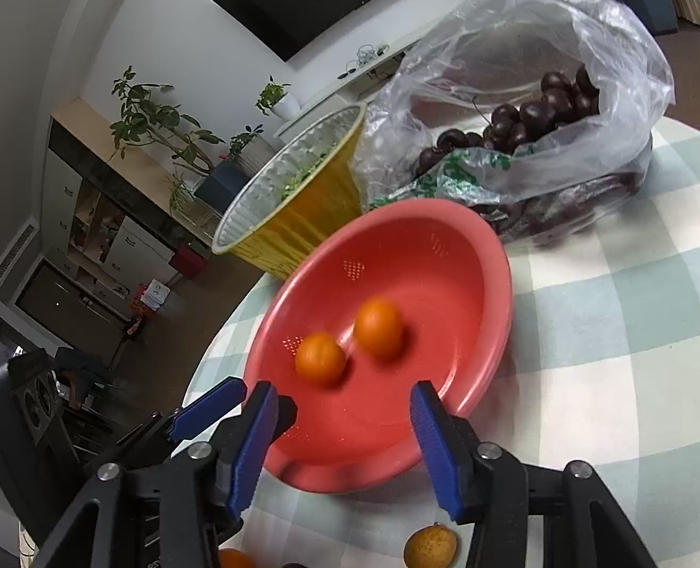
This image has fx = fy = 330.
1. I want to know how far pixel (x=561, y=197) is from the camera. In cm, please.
About 16.9 cm from the camera.
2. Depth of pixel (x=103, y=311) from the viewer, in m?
It's roughly 4.196 m from the lens.
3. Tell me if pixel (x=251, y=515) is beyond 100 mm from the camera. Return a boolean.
true
